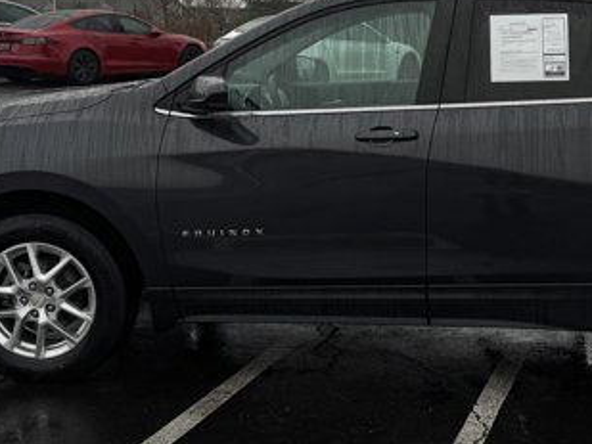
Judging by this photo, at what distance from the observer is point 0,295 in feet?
14.9

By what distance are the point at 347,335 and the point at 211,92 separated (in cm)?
173

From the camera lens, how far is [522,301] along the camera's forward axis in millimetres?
4024

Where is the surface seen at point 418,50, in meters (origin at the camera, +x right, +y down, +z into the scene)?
(0.52, -0.73, 4.12)

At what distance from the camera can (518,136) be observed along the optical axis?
12.9 ft

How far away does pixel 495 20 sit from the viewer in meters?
4.06

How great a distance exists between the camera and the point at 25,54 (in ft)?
59.9

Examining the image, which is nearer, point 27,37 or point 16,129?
point 16,129

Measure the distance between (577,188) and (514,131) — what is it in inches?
13.7

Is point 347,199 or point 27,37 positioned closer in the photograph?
point 347,199

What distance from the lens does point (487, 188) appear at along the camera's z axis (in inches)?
156

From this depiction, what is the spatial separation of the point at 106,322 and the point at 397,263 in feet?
4.32

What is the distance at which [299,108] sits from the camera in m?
4.18

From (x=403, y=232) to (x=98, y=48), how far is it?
610 inches

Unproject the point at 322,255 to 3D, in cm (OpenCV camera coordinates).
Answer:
(11, 14, 414)

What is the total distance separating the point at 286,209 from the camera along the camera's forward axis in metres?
4.14

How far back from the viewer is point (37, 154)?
171 inches

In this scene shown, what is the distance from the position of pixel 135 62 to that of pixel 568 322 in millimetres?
16195

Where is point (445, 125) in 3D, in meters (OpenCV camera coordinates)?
(0.61, -0.40, 4.00)

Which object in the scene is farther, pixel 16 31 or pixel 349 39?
pixel 16 31

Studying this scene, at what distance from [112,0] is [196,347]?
249ft
